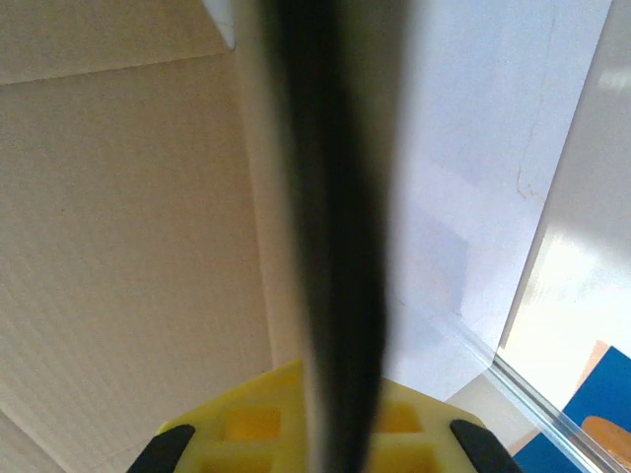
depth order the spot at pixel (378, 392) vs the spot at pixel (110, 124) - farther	The spot at pixel (110, 124)
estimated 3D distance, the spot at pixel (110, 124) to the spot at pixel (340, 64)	0.12 m
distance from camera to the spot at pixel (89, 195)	0.18 m
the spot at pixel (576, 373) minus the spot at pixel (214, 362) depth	0.33 m
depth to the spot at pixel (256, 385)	0.08 m
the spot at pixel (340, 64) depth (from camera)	0.21 m
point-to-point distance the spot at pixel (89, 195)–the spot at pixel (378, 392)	0.16 m
